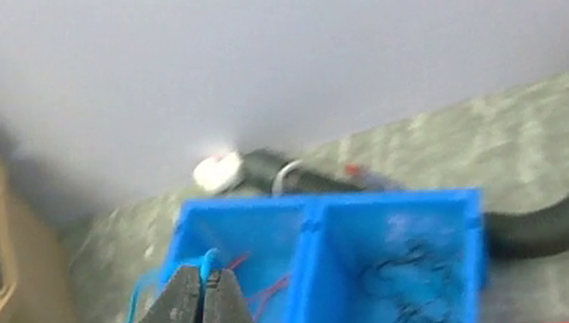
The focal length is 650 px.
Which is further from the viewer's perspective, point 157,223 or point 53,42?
point 157,223

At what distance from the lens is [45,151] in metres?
0.813

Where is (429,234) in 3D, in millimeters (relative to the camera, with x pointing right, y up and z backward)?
(139, -71, -641)

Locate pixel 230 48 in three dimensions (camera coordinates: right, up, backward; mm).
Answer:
(-61, 123, -721)

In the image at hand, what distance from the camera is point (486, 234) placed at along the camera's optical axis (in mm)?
644

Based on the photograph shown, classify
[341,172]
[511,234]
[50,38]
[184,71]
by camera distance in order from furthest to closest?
[341,172]
[184,71]
[50,38]
[511,234]

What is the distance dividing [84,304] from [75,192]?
0.162 metres

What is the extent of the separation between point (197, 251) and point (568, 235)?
14.43 inches

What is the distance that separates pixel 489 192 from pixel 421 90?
0.150m

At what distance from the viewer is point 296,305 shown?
57.6cm

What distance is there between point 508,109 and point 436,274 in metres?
0.228

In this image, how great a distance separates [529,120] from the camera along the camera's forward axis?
75.4 cm

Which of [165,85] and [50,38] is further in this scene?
[165,85]

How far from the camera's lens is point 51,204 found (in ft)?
2.921

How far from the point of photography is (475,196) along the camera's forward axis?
0.586m

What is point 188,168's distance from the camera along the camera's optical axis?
855 mm

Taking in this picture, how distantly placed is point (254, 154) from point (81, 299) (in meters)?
0.291

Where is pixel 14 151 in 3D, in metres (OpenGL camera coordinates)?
(-0.349, 0.013, -0.809)

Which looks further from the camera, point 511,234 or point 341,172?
point 341,172

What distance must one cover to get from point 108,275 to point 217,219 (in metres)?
0.221

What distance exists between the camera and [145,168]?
84.9 centimetres

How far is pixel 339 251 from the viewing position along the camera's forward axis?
0.659 metres

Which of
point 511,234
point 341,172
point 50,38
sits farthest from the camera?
point 341,172
